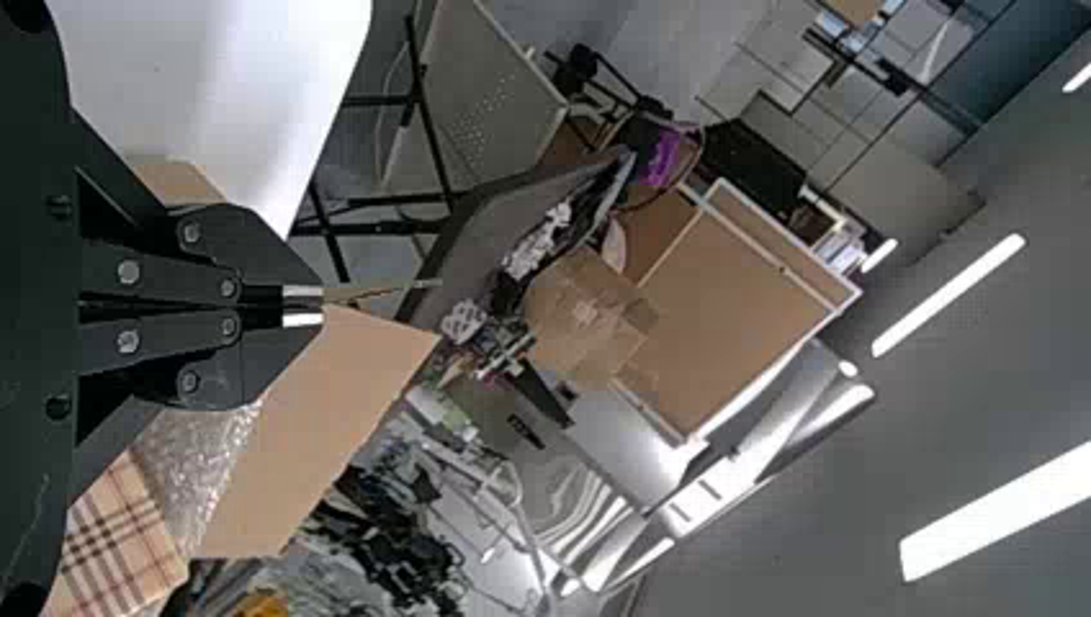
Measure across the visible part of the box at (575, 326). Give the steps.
Physical size ≈ 32.9 cm
Opposite edges: (542, 365), (619, 276)
Size in the image = √((619 - 542)² + (365 - 276)²) = 118 px
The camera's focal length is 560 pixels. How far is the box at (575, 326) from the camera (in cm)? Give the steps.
Depth = focal length · physical size / size in the image = 560 · 32.9 / 118 = 156.1 cm
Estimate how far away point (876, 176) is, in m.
6.11
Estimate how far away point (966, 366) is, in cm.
327.7
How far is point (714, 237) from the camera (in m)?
2.79
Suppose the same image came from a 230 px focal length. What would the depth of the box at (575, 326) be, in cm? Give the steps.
Depth = focal length · physical size / size in the image = 230 · 32.9 / 118 = 64.1 cm
